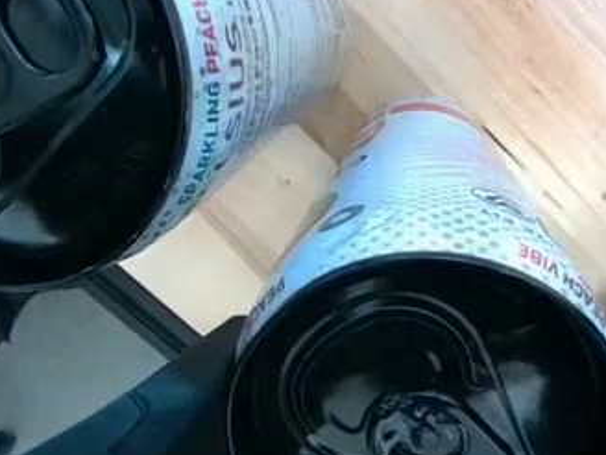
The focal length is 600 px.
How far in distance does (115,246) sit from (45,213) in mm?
11

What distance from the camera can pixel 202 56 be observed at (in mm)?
71

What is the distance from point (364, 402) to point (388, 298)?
1.5 cm

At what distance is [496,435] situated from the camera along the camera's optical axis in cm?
7.9

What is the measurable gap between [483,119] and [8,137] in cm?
17.0

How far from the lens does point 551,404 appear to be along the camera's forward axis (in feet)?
0.255

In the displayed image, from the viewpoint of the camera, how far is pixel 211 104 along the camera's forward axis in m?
0.074

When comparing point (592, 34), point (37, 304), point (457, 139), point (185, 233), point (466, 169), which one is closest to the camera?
point (466, 169)

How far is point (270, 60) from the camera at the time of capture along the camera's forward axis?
99 mm

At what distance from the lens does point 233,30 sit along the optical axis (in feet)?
0.263

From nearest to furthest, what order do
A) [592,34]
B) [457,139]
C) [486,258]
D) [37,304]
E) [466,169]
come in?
[486,258]
[466,169]
[457,139]
[592,34]
[37,304]

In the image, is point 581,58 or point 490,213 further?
point 581,58

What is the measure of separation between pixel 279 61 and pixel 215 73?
0.109ft

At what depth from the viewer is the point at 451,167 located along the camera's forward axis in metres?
0.108

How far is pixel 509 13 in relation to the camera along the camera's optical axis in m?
0.198

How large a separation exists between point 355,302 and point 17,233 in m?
0.045

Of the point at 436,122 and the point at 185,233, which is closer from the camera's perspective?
the point at 436,122

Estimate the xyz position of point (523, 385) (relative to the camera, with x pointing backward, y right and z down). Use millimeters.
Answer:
(-77, 30, 21)

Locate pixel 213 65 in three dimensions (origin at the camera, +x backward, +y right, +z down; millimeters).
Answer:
(-74, -10, -19)

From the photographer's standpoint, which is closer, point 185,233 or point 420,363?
point 420,363

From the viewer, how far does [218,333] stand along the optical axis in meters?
0.100

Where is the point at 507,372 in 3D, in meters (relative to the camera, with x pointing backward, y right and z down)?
(-0.077, 0.027, 0.019)

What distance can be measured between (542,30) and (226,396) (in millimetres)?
173
